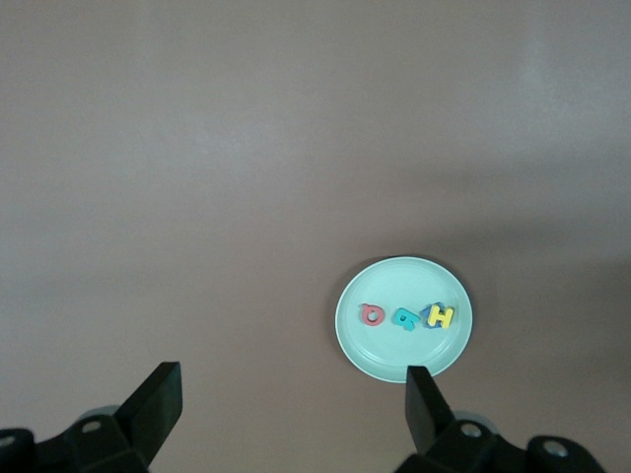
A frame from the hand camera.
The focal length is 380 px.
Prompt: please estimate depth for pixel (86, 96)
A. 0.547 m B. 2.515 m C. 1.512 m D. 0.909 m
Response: A

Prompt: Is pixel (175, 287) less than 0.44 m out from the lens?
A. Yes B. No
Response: B

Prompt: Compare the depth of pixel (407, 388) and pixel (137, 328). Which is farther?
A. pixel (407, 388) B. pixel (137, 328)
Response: B

